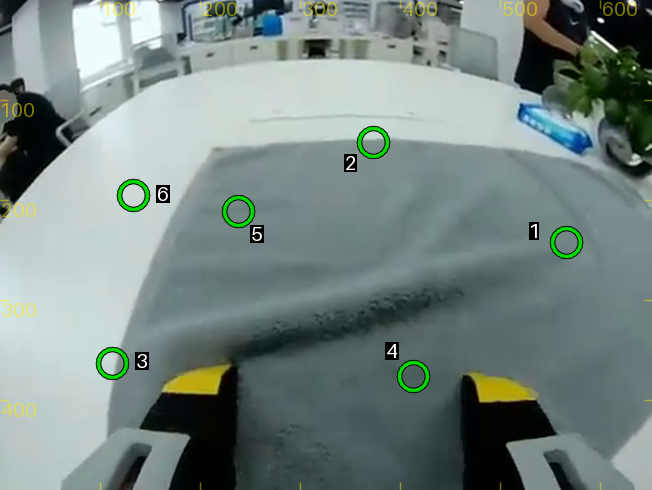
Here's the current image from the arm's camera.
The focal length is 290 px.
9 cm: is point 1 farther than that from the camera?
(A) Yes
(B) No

A

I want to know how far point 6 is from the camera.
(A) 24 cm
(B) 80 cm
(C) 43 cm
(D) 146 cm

A

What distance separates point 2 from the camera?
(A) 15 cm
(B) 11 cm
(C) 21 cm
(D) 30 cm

D

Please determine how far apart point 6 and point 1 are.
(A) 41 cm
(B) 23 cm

A

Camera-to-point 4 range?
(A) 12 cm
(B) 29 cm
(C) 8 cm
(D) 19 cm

A

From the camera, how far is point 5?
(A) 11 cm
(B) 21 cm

B

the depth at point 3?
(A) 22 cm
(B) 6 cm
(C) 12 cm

C

